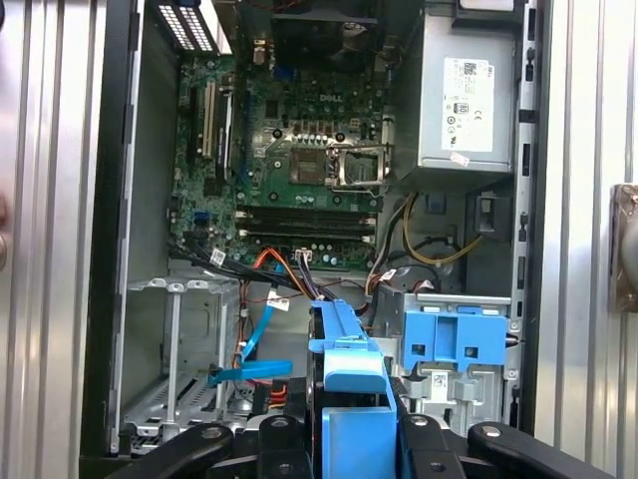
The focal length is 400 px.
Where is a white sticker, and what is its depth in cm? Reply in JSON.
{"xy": [469, 79], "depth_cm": 32.9}
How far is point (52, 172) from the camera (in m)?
0.483
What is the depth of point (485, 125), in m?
0.329
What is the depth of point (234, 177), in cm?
43.5
